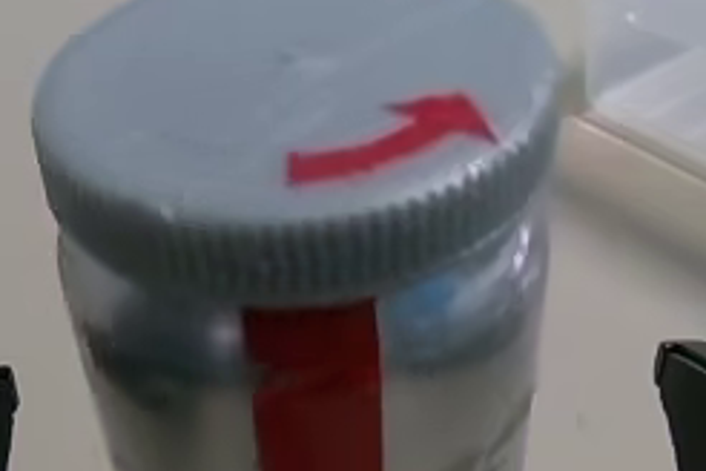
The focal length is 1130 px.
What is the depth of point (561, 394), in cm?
23.4
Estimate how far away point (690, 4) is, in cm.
25.9
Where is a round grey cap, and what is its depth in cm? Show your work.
Position in the image: (305, 130)
Endpoints: (35, 130), (555, 130)
Span in pixels = 555 − 35 = 520 px
Physical span ≈ 4.7 cm
Depth = focal length × physical span / span in pixels = 1130 × 4.7 / 520 = 10.2 cm
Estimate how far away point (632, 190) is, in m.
0.28
